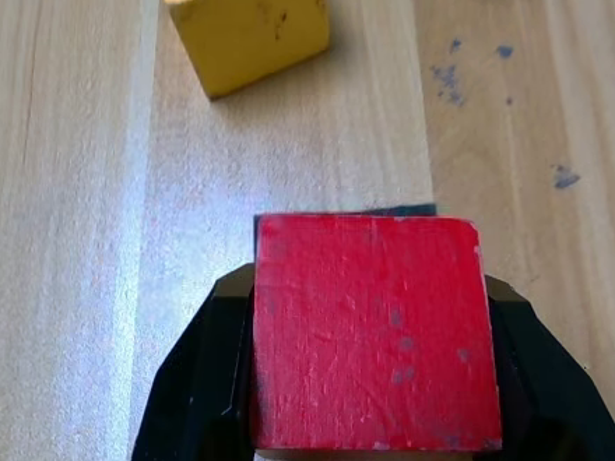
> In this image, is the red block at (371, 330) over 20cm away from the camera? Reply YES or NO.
NO
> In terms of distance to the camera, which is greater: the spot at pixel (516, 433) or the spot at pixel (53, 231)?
the spot at pixel (53, 231)
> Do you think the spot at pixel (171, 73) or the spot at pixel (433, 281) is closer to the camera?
the spot at pixel (433, 281)
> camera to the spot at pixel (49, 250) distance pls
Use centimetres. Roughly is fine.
roughly 16cm
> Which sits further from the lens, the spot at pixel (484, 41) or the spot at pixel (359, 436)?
the spot at pixel (484, 41)
